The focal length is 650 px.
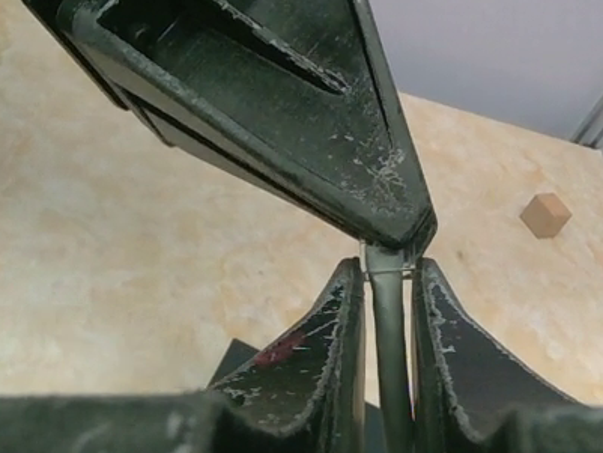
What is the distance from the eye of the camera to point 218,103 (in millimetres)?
145

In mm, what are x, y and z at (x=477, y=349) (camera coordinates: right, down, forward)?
(25, 18, 92)

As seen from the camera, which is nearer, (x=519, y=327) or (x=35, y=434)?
(x=35, y=434)

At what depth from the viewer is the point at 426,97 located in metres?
0.78

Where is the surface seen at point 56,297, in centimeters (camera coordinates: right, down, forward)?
(-12.7, 3.6, 37.1)

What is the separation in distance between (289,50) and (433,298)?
0.06 m

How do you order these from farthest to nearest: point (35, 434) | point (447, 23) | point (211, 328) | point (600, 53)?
point (600, 53), point (447, 23), point (211, 328), point (35, 434)

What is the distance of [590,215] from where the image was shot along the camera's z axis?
2.158 ft

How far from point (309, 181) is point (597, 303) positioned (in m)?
0.50

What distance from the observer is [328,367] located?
0.293 feet

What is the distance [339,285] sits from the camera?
12.8cm

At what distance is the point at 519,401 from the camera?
2.88 inches

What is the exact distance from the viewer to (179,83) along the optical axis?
13.7cm

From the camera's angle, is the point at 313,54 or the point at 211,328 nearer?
the point at 313,54

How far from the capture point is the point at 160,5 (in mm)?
148

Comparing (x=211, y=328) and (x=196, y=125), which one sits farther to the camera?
(x=211, y=328)

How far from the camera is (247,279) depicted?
0.43 metres

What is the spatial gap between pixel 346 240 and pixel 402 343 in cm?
36.0

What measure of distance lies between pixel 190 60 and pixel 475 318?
37.8 centimetres

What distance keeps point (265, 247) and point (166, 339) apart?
0.10m

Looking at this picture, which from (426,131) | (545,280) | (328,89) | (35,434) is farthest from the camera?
(426,131)

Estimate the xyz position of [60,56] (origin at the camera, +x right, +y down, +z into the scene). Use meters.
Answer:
(-0.179, -0.129, 0.519)

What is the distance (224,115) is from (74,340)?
251mm
